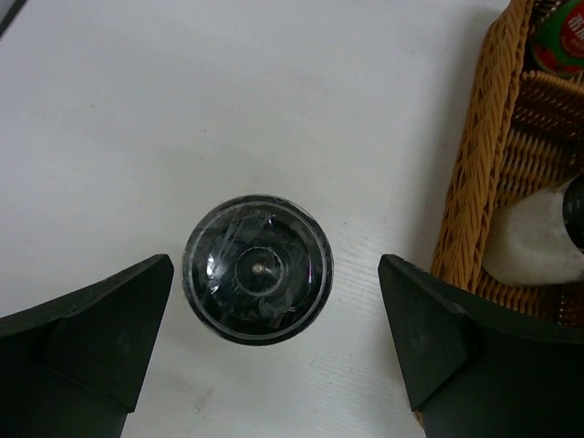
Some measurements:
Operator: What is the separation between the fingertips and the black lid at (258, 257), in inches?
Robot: 0.3
